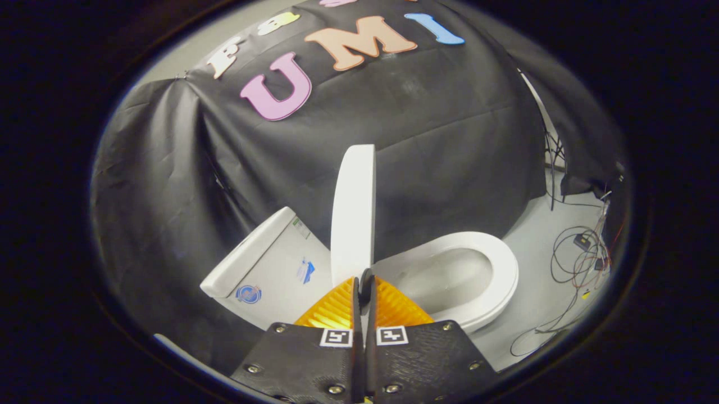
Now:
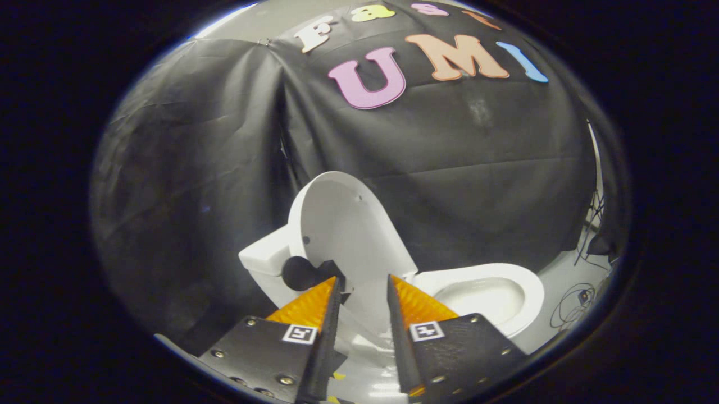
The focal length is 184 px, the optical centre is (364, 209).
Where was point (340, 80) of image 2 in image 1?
[252, 97]
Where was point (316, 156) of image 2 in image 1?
[248, 178]
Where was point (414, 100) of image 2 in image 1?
[323, 96]
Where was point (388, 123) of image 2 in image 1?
[304, 126]
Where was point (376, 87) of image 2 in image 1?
[285, 95]
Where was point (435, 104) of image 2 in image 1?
[343, 95]
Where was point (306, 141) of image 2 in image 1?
[235, 167]
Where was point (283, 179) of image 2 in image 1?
[225, 210]
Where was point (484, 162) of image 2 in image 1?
[408, 138]
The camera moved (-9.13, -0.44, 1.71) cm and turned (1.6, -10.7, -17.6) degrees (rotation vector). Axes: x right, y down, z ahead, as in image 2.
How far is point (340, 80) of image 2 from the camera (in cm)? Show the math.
In image 1: (252, 97)
Lens distortion: too large to triangulate
Depth ≈ 61.3 cm
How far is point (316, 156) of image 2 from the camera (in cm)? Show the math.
In image 1: (248, 178)
Lens distortion: too large to triangulate
Depth ≈ 69.3 cm
